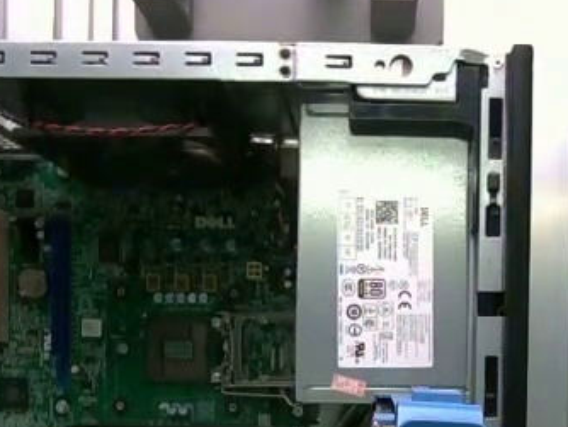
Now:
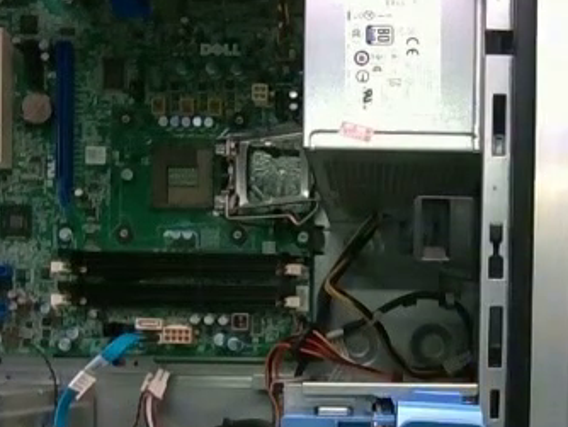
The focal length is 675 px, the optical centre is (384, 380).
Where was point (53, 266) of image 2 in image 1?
out of view
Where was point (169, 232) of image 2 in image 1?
[164, 404]
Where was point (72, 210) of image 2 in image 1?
[68, 383]
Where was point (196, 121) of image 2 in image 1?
[191, 297]
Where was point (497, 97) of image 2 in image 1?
[489, 359]
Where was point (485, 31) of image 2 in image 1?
[477, 293]
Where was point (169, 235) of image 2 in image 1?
[164, 408]
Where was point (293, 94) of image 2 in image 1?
[288, 272]
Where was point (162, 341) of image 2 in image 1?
out of view
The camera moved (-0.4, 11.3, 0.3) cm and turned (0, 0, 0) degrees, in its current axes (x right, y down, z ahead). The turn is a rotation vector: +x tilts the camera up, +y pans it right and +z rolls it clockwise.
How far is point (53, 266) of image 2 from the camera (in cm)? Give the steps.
Match in image 1: out of view, so can't triangulate
Estimated depth ≈ 41.8 cm
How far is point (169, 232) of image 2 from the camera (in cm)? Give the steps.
Match in image 1: (164, 404)
Lens distortion: small
Without the rotation = (164, 404) rotated by (0, 0, 0) degrees = (164, 404)
Shift in y = 404 − 232 = 172 px
Pixels from centre = 404 − 380 = 24 px
Depth = (focal length × move down − pixels from centre × move ahead) ÷ shift = (675 × 11.3 − 24 × 0.3) ÷ 172 = (7627.5 − 7.2) ÷ 172 = 7620.3 ÷ 172 = 44.3 cm
